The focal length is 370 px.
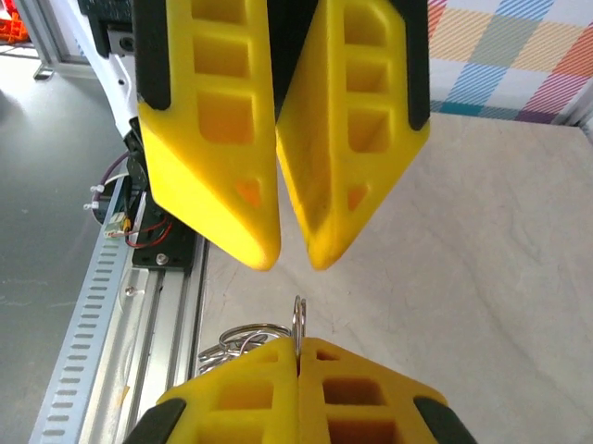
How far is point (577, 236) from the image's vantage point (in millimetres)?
559

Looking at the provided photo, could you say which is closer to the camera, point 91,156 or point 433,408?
point 433,408

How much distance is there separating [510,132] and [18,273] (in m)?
0.816

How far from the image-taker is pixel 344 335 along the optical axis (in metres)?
0.420

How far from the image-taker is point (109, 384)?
1.170ft

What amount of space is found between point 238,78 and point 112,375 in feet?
1.250

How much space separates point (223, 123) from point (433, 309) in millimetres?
442

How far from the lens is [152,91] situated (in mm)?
67

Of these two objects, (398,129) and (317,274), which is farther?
(317,274)

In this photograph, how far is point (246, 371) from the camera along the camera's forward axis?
0.074 meters

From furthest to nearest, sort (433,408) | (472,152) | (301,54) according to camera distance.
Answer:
(472,152) → (301,54) → (433,408)

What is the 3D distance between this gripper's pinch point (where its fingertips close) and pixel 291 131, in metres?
0.066

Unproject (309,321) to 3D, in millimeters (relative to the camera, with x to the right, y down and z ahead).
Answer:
(21, 115, 425)

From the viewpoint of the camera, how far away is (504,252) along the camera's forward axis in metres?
0.521

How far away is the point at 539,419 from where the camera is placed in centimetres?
39.4

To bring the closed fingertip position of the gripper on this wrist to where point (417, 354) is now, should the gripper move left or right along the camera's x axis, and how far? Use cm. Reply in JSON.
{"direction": "right", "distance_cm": 14.3}

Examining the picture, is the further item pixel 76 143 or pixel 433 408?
pixel 76 143

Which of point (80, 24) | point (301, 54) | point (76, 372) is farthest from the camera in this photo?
point (76, 372)

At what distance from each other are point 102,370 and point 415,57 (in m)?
0.401

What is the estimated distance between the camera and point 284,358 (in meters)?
0.079

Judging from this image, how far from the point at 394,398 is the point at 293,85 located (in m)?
0.089

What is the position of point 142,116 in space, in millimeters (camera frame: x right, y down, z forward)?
(-28, -20, 67)

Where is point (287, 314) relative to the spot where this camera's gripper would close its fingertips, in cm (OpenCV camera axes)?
(-0.7, 7.2, 33.1)

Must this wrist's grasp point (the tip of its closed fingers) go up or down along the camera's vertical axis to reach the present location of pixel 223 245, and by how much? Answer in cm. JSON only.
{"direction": "up", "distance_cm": 3.0}

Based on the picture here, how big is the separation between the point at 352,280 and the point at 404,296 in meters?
0.068

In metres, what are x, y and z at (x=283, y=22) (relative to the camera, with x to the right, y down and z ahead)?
(-0.003, -0.060, 0.108)

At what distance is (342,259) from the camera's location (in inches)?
18.80
